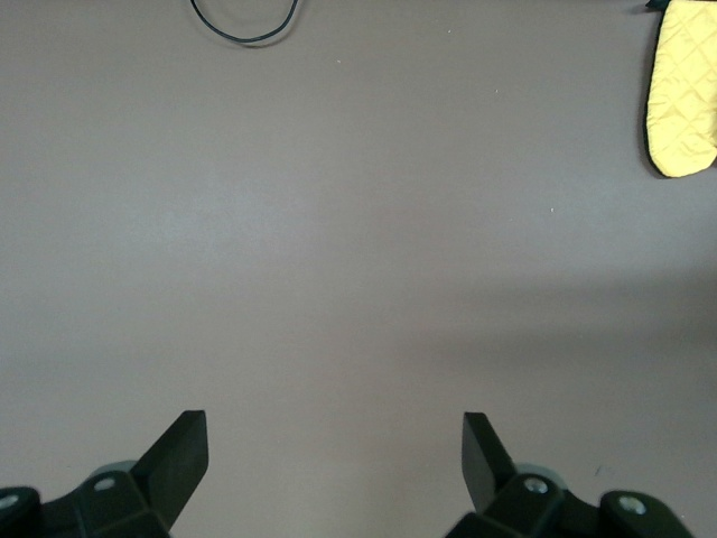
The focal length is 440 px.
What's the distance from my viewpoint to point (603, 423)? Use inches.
About 24.0 inches.

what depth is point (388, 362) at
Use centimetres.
That's 60.6 centimetres.

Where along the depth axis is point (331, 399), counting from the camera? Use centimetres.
Roughly 61.0 centimetres.

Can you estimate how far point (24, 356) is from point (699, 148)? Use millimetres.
Around 972 millimetres.

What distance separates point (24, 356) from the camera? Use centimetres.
It's 60.9 centimetres away.

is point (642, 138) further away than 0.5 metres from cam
Yes

